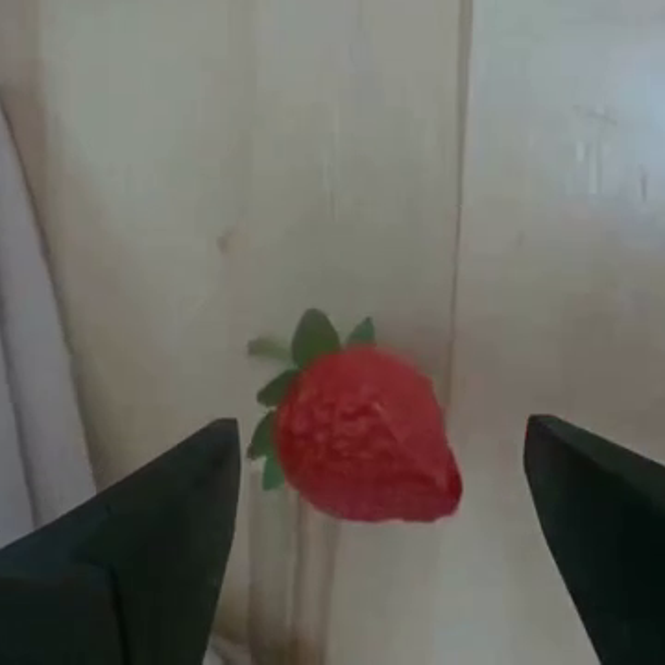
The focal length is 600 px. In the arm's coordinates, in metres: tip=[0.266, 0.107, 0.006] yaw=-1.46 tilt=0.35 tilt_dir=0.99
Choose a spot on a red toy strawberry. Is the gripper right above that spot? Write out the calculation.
Red toy strawberry: pixel (359, 431)
Going straight down, the gripper lands at: (386, 439)
Gap right in the image ~ -0.002 m
Gap up in the image ~ 0.004 m
Image right, in the arm's axes = (cos(yaw), sin(yaw)) = (cos(-1.46), sin(-1.46)) = (0.111, -0.994)
Image up, in the arm's axes = (-sin(yaw), cos(yaw)) = (0.994, 0.111)
Move = gap right * image right + gap up * image up = -0.002 * (0.111, -0.994) + 0.004 * (0.994, 0.111) = (0.004, 0.002) m
Goal = tip + move = (0.266, 0.107) + (0.004, 0.002) = (0.270, 0.109) m
Length of the move = sqrt(0.004**2 + 0.002**2) = 0.004 m
Lined up (within 0.02 m)? 0.004 < 0.02, so yes
